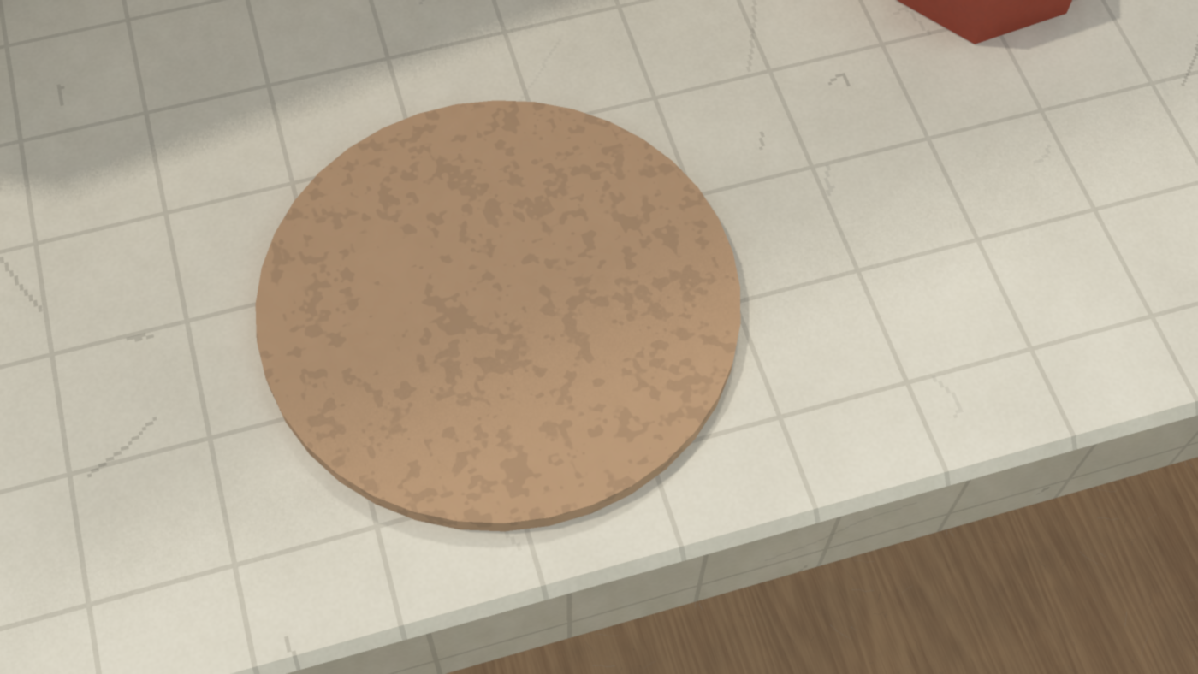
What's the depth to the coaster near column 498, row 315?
0.278 meters
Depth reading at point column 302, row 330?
0.276 meters
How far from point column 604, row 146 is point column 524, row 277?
0.033 meters
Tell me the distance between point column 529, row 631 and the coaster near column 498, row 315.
0.058 meters
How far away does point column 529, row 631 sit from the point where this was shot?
0.271 meters
